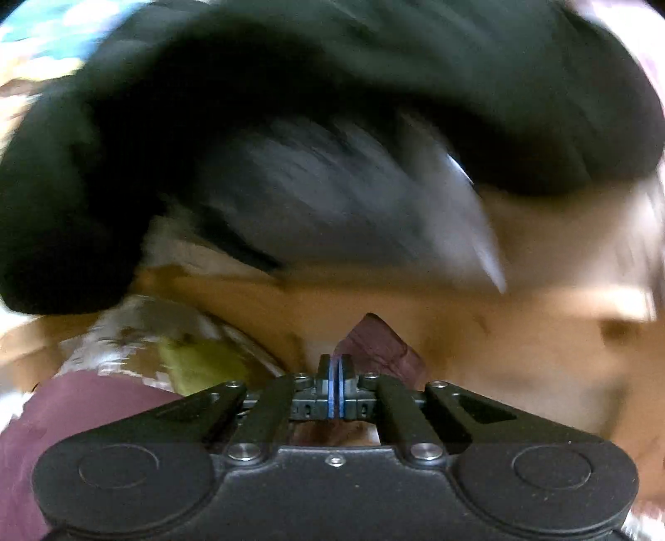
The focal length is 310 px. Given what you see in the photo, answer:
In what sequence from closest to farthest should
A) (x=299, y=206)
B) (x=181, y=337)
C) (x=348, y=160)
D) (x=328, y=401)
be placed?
(x=328, y=401)
(x=348, y=160)
(x=299, y=206)
(x=181, y=337)

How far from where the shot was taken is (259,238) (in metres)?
0.228

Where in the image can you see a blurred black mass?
(290, 104)

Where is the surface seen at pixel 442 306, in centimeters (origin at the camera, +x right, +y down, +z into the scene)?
(7.7, 1.4, 21.8)

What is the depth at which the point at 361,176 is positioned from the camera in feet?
0.504

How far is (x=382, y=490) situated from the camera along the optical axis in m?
0.045

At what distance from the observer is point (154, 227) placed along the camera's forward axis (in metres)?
0.292

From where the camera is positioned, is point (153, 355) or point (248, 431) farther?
point (153, 355)

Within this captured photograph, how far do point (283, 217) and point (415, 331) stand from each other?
0.133m

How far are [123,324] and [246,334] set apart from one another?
178 millimetres

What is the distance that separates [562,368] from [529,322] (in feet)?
0.162

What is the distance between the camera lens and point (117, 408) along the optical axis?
228 millimetres

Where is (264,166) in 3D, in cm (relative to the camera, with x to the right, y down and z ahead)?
(-4.8, -8.1, 19.4)

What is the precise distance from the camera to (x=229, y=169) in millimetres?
214

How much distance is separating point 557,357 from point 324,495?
0.690 ft

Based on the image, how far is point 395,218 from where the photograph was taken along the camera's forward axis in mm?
160

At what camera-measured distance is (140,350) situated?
288 millimetres

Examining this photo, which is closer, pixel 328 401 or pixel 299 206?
pixel 328 401
